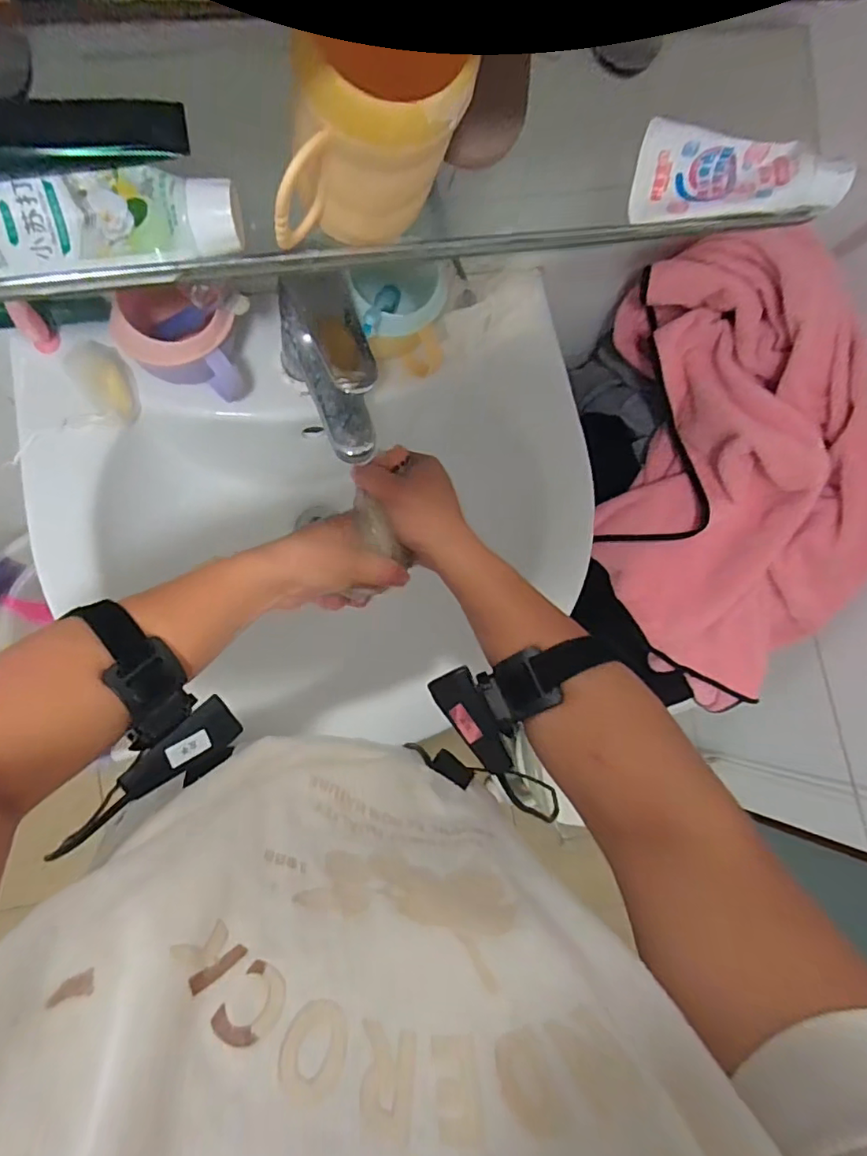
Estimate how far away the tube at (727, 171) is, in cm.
33.5
